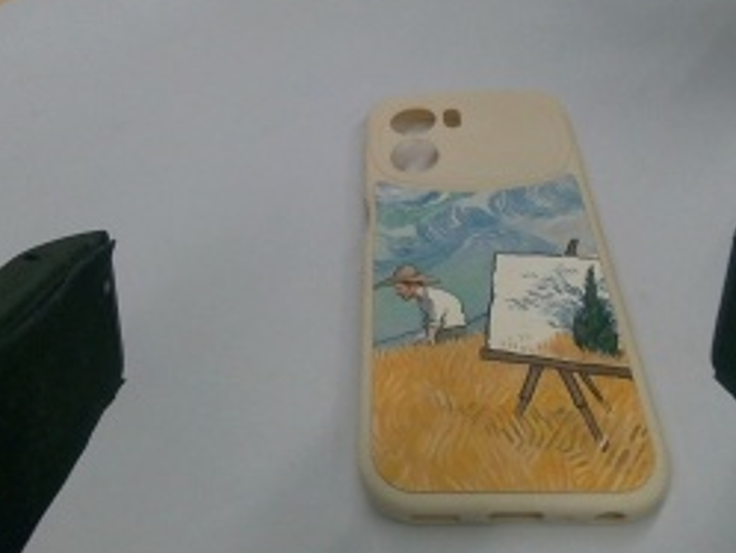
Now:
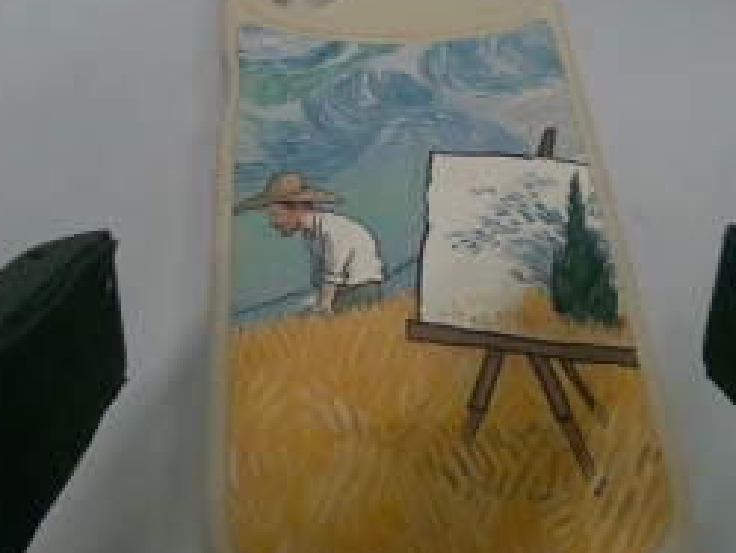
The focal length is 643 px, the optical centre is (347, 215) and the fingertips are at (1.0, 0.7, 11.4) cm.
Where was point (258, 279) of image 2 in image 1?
[389, 324]
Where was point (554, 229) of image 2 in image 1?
[576, 297]
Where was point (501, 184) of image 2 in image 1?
[541, 272]
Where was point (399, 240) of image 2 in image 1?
[475, 303]
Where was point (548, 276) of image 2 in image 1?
[571, 325]
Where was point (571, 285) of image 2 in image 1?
[587, 330]
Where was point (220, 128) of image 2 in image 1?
[364, 242]
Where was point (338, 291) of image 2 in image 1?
[438, 331]
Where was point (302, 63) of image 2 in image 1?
[414, 203]
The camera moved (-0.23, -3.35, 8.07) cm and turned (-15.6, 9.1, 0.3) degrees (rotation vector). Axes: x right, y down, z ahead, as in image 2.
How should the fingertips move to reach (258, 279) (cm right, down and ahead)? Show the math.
Same point in image 1: (389, 324)
Lens distortion: small
Corrected for the turn = (389, 324) rotated by (15.6, -9.1, -0.3) degrees = (286, 147)
Shift in y = 147 - 279 = -132 px
Pixels from centre = 147 - 215 = -68 px
Depth = (focal length · move down - pixels from centre · move ahead) / shift = (643 · (-3.35) - (-68) · 8.07) / (-132) = (-2154.05 - (-548.76)) / (-132) = -1605.29 / (-132) = 12.2 cm
Right of the camera = (x - centre x) · depth / focal length = (258 - 347) · 12.2 / 643 = -1.7 cm
Down from the camera = (y - centre y) · depth / focal length = (279 - 215) · 12.2 / 643 = 1.2 cm
From the fingertips = (right, down, depth) - fingertips = (-1.7, 1.2, 12.2) - (1.0, 0.7, 11.4) = (-2.7, 0.5, 0.8) cm
Between the fingers? maybe
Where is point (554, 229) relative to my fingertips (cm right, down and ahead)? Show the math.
Same point in image 1: (576, 297)
Lens distortion: small
Corrected for the turn = (576, 297) rotated by (15.6, -9.1, -0.3) degrees = (466, 120)
Shift in y = 120 - 229 = -109 px
Pixels from centre = 120 - 215 = -95 px
Depth = (focal length · move down - pixels from centre · move ahead) / shift = (643 · (-3.35) - (-95) · 8.07) / (-109) = (-2154.05 - (-766.65)) / (-109) = -1387.4 / (-109) = 12.7 cm
Right of the camera = (x - centre x) · depth / focal length = (554 - 347) · 12.7 / 643 = 4.1 cm
Down from the camera = (y - centre y) · depth / focal length = (229 - 215) · 12.7 / 643 = 0.3 cm
From the fingertips = (right, down, depth) - fingertips = (4.1, 0.3, 12.7) - (1.0, 0.7, 11.4) = (3.1, -0.4, 1.3) cm
Between the fingers? maybe
